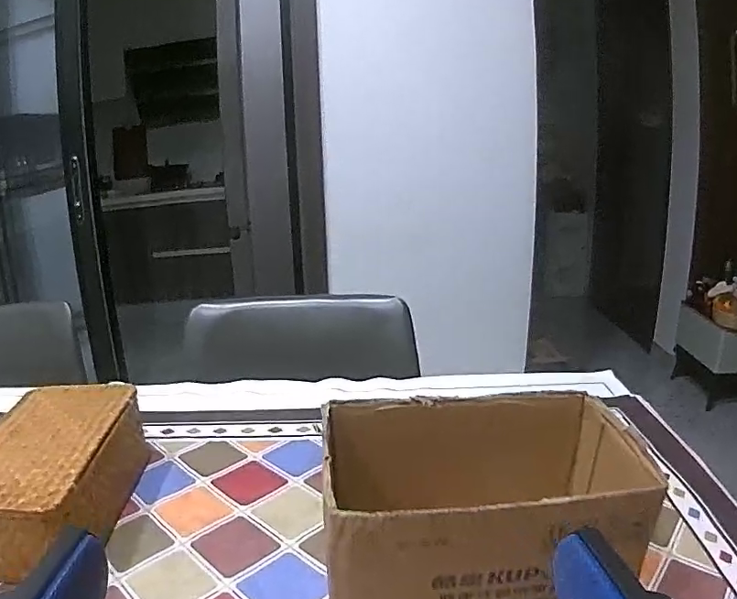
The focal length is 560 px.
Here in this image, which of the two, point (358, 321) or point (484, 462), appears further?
point (358, 321)

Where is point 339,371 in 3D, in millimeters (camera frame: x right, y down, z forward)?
(-45, 110, 860)

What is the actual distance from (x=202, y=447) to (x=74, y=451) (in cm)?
20.2

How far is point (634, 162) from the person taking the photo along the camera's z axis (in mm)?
2957

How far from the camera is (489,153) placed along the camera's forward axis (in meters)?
1.484

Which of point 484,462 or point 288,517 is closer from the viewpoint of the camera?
point 484,462

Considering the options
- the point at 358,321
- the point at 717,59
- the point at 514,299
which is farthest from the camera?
the point at 717,59

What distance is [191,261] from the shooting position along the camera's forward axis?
3459 mm

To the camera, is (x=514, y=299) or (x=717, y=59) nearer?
(x=514, y=299)

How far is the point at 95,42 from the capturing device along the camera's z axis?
3167 millimetres

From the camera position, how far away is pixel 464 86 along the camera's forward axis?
4.687 feet

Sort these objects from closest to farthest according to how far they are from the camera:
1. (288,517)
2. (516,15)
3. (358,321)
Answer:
(288,517), (358,321), (516,15)

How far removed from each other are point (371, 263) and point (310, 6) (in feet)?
2.394

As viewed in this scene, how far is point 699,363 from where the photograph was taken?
235.0cm

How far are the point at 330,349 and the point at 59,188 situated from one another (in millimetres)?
1225

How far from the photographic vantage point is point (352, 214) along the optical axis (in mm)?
1516

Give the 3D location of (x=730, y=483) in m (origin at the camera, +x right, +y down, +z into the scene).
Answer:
(1.324, 0.607, 1.652)

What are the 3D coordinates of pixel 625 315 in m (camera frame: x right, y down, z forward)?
(1.538, 0.059, 3.124)

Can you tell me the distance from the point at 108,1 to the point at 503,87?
9.815 ft

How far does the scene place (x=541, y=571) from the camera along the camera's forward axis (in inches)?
13.01

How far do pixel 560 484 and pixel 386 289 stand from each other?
1125 mm

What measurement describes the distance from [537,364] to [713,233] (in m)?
1.181

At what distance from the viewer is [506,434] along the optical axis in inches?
18.10
